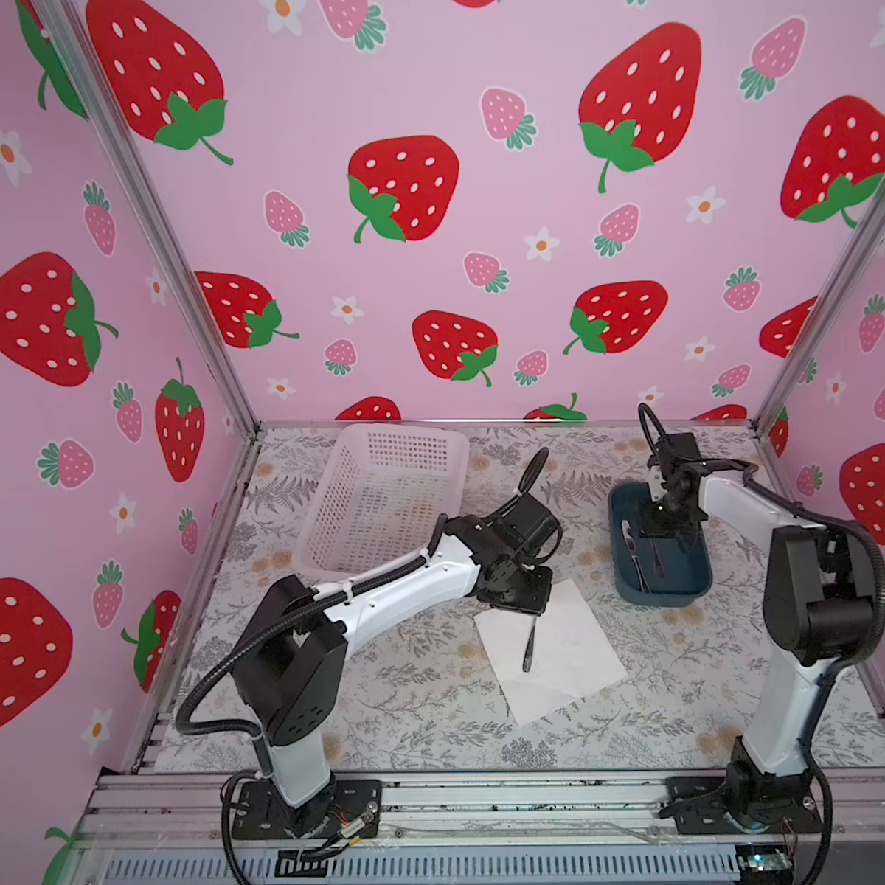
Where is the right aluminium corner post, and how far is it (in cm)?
(836, 320), 103.6 cm
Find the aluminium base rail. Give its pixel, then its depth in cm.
(436, 827), 74.4 cm
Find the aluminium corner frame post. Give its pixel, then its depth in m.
(244, 386), 1.194 m
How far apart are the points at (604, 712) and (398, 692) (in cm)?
32.7
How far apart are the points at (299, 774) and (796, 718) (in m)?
0.556
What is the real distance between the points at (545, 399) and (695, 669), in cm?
63.5
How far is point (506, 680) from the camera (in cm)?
87.2
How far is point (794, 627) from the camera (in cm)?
53.6
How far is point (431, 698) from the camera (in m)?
0.858
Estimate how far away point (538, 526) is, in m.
0.687
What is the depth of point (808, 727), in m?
0.595
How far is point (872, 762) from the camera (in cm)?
79.5
